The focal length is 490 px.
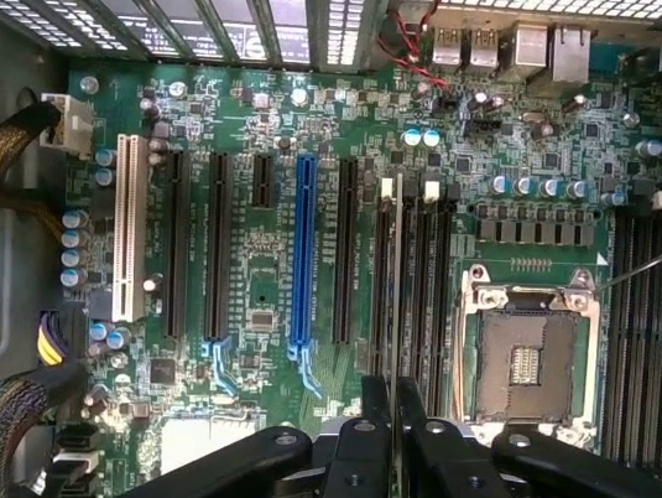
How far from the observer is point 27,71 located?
21.7 centimetres

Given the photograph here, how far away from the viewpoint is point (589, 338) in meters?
0.245

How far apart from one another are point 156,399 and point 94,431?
3.2cm

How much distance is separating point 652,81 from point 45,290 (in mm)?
314

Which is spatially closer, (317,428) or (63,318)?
(63,318)

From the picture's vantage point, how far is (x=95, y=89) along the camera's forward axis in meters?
0.235

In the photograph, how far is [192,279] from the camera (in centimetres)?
24.1

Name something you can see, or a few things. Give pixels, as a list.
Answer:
- ram (396, 276)

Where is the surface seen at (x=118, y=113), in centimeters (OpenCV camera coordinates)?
(-10.2, -6.5, 23.7)

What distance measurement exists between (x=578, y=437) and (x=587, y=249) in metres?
0.098

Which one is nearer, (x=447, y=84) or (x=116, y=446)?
(x=447, y=84)

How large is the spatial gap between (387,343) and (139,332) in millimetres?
122

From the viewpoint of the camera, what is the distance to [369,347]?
244mm

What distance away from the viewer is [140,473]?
0.806 ft

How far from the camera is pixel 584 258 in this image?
0.801ft

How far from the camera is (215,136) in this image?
0.239 m

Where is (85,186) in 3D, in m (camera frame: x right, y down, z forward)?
(-0.118, -0.030, 0.238)
